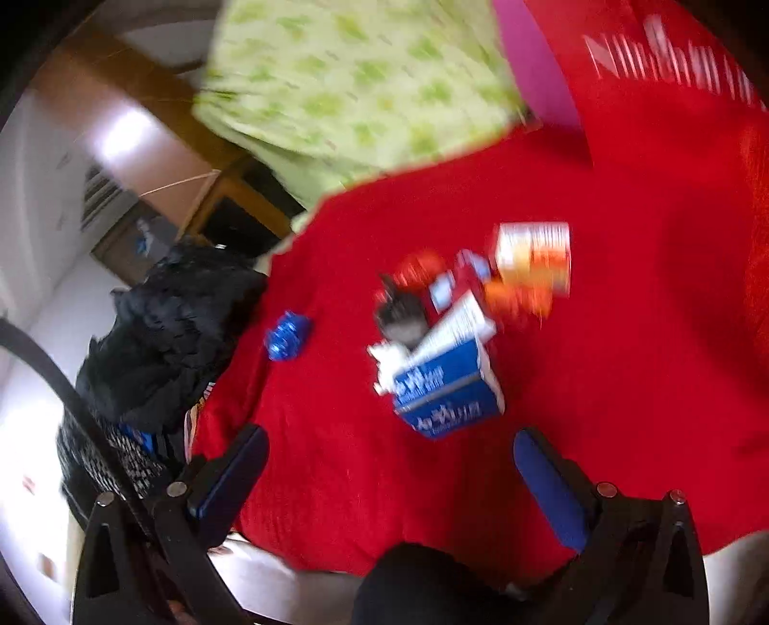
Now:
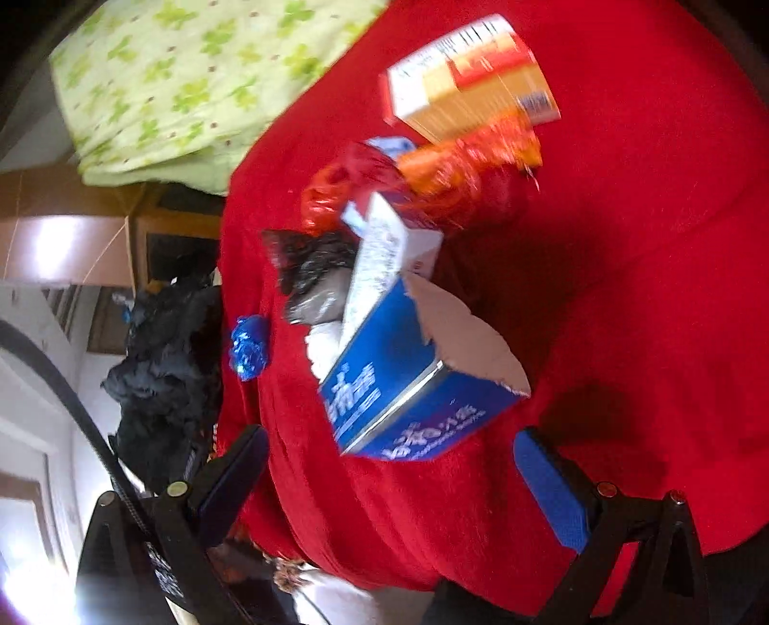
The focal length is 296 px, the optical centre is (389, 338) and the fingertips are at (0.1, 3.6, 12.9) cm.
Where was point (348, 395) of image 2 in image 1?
[423, 381]
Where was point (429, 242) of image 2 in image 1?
[489, 330]
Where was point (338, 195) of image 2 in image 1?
[430, 274]
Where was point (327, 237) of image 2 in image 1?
[411, 294]
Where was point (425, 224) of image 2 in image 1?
[489, 321]
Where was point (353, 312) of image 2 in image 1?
[432, 343]
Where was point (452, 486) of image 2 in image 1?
[445, 459]
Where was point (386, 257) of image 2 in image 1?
[467, 326]
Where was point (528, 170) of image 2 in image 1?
[541, 319]
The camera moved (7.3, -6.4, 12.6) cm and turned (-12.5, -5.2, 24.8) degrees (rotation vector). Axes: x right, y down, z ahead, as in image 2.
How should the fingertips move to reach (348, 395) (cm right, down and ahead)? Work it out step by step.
Match in image 1: (423, 381)
Lens distortion: small
Without the rotation = (423, 381) rotated by (12.5, 5.2, -24.8) degrees = (451, 294)
Parallax in x = 451 − 348 = 103 px
Pixels from centre = 451 − 389 = 62 px
Depth = (focal length × move right − pixels from centre × move ahead) / parallax = (296 × 7.3 − 62 × 12.6) / 103 = (2160.8 − 781.2) / 103 = 1379.6 / 103 = 13.4 cm
Right of the camera = (x − centre x) × depth / focal length = (348 − 389) × 13.4 / 296 = -1.9 cm
Down from the camera = (y − centre y) × depth / focal length = (395 − 338) × 13.4 / 296 = 2.6 cm
From the fingertips = (right, down, depth) − fingertips = (-1.9, 2.6, 13.4) − (0.1, 3.6, 12.9) = (-2.0, -1.0, 0.5) cm
Between the fingers? maybe
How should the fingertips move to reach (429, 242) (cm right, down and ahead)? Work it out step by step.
Match in image 1: (489, 330)
Lens distortion: small
Without the rotation = (489, 330) rotated by (12.5, 5.2, -24.8) degrees = (496, 213)
Parallax in x = 496 − 429 = 67 px
Pixels from centre = 496 − 389 = 107 px
Depth = (focal length × move right − pixels from centre × move ahead) / parallax = (296 × 7.3 − 107 × 12.6) / 67 = (2160.8 − 1348.2) / 67 = 812.6 / 67 = 12.1 cm
Right of the camera ≈ 1.7 cm
Down from the camera ≈ -4.1 cm
From the fingertips = (right, down, depth) − fingertips = (1.7, -4.1, 12.1) − (0.1, 3.6, 12.9) = (1.6, -7.7, -0.8) cm
Between the fingers? no
